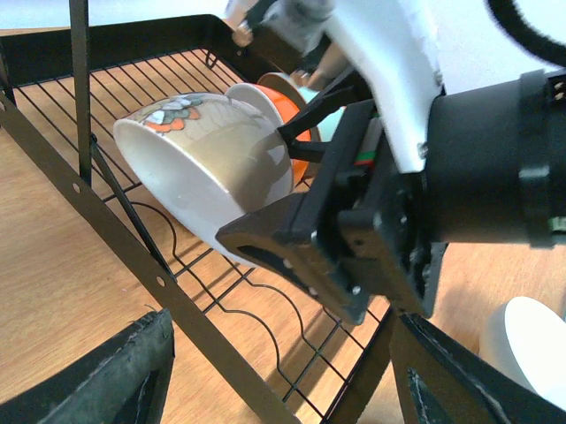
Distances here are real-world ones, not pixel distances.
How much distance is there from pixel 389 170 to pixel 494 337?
0.33 m

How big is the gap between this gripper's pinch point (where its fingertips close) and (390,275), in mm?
43

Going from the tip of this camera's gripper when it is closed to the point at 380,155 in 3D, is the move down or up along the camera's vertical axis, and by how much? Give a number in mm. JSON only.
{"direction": "up", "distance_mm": 51}

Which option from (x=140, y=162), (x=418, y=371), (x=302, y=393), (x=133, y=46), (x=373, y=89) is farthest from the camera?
(x=133, y=46)

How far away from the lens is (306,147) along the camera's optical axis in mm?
206

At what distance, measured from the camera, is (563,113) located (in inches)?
3.70

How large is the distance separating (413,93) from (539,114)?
0.04m

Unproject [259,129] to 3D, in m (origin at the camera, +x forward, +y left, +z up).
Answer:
(0.188, 0.011, 0.043)

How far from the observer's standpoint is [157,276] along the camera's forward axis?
0.789 ft

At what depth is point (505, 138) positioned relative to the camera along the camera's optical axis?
0.10m

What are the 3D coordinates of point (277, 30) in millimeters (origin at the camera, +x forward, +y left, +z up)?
(91, 1, 48)

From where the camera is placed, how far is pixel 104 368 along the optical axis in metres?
0.06

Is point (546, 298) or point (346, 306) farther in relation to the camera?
point (546, 298)

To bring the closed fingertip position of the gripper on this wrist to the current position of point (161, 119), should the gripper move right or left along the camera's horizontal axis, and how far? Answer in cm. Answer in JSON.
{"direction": "left", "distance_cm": 5.6}

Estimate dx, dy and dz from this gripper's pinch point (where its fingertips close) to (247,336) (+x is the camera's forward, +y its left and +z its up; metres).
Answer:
(0.201, 0.029, -0.076)

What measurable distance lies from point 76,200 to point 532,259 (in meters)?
0.64

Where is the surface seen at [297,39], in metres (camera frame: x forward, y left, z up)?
(0.091, -0.005, 0.045)

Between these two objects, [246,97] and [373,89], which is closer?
[373,89]

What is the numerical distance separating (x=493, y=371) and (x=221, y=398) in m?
0.24

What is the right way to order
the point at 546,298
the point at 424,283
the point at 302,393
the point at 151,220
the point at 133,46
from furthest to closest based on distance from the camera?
1. the point at 546,298
2. the point at 133,46
3. the point at 151,220
4. the point at 302,393
5. the point at 424,283

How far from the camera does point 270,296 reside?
12.90 inches

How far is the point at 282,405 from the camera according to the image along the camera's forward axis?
0.697 feet

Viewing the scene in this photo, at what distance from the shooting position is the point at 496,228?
0.11 metres

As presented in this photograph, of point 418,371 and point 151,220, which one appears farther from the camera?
point 151,220

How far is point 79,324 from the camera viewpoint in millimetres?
251

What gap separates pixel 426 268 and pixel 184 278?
225 millimetres

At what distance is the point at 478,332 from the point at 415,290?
0.36 m
